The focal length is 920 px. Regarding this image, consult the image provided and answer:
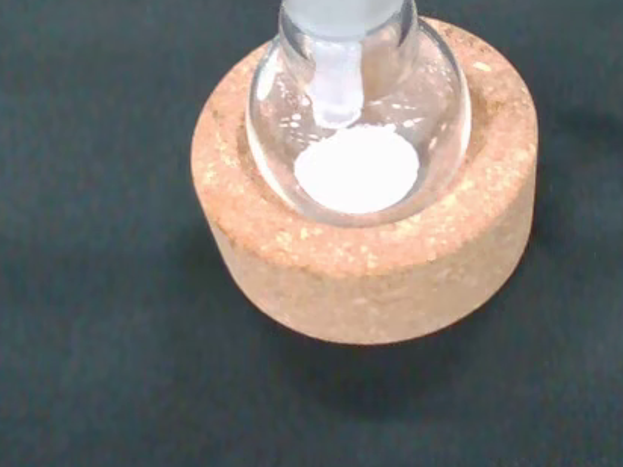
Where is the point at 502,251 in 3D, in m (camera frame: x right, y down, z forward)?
(0.041, 0.004, 0.198)

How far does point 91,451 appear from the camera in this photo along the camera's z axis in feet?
0.65

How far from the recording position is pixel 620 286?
0.20 meters

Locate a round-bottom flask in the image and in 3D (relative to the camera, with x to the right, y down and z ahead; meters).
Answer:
[359,106], at (0.010, -0.026, 0.186)

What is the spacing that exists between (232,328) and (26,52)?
120 millimetres

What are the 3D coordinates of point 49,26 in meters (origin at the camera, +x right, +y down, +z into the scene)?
(-0.079, -0.063, 0.284)

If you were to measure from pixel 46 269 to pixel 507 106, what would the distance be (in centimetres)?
11.7

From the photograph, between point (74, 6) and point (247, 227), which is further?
point (74, 6)

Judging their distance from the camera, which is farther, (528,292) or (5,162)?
(5,162)

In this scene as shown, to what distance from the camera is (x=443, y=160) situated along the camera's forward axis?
192 mm

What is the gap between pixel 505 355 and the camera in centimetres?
19.9

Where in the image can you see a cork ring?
(366,256)

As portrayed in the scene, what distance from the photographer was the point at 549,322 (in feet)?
0.66

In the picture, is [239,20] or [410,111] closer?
[410,111]

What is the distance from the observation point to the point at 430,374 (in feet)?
0.65

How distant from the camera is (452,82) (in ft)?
0.64

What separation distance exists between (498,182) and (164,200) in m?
0.09

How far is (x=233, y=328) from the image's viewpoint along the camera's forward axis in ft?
0.70

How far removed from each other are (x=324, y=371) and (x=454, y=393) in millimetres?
29
